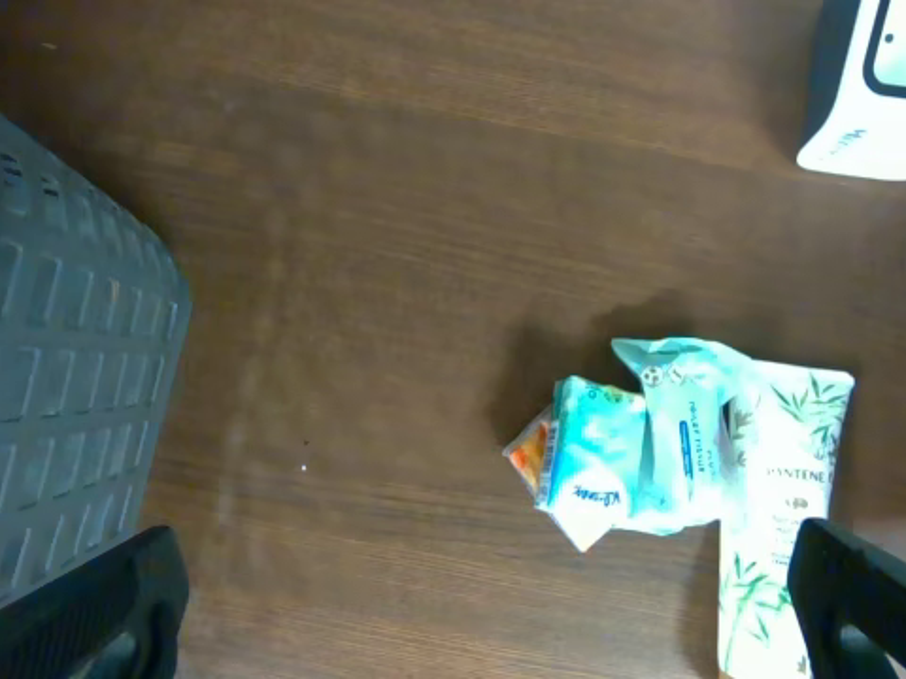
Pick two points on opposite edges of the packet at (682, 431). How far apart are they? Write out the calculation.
Physical span ≈ 10.8 cm
Endpoints: (679, 338), (686, 524)
Apparent span = sqrt((686 - 679)^2 + (524 - 338)^2) = 186 px
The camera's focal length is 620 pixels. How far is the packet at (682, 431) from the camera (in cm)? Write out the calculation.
Depth = focal length * physical span / apparent span = 620 * 10.8 / 186 = 36.0 cm
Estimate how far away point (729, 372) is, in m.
0.360
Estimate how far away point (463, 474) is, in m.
0.385
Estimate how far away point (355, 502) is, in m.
0.382
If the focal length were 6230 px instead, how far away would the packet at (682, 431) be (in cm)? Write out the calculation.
Depth = focal length * physical span / apparent span = 6230 * 10.8 / 186 = 361.7 cm
